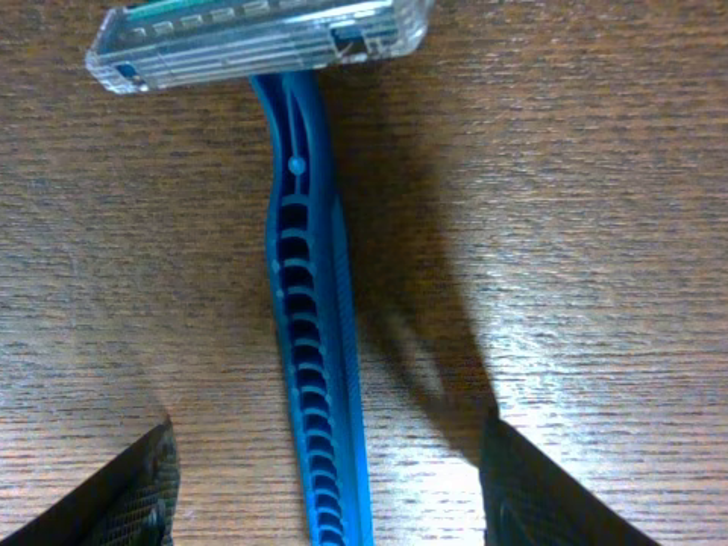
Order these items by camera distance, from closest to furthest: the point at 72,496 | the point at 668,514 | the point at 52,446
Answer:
the point at 72,496 < the point at 52,446 < the point at 668,514

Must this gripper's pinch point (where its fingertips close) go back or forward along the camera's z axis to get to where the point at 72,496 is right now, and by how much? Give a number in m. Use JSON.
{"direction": "back", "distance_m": 0.029}

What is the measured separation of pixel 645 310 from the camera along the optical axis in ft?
0.31

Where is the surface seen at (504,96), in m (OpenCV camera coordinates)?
(0.021, -0.027, 0.078)

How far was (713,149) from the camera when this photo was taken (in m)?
0.09

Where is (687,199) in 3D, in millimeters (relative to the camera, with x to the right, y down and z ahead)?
(54, -12, 88)

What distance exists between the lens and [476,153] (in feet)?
0.27

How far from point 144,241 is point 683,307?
0.317 feet

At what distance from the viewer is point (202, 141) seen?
0.08 metres

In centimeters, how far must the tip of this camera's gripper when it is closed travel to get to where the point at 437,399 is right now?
2.6

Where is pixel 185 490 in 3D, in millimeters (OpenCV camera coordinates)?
(-37, 45, 99)

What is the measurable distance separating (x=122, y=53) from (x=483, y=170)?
5.6 cm

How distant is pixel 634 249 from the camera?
0.295 ft

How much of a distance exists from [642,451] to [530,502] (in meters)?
0.05

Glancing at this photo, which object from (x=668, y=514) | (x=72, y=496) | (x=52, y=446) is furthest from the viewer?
(x=668, y=514)

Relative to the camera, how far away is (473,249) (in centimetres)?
8.7

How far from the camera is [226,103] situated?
0.243 ft

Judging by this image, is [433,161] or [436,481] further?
[436,481]

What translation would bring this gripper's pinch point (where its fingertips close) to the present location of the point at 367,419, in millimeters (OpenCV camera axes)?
(10, -6, 3)

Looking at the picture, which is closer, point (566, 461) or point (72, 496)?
point (72, 496)

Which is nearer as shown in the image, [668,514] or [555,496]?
[555,496]

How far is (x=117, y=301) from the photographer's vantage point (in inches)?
3.28

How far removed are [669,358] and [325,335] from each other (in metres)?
0.07

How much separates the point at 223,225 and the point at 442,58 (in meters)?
0.04

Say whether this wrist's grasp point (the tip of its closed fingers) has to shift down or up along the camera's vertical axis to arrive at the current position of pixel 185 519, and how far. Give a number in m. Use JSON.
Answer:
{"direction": "down", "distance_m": 0.018}

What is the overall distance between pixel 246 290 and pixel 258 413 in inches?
1.02

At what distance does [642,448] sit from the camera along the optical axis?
4.17 inches
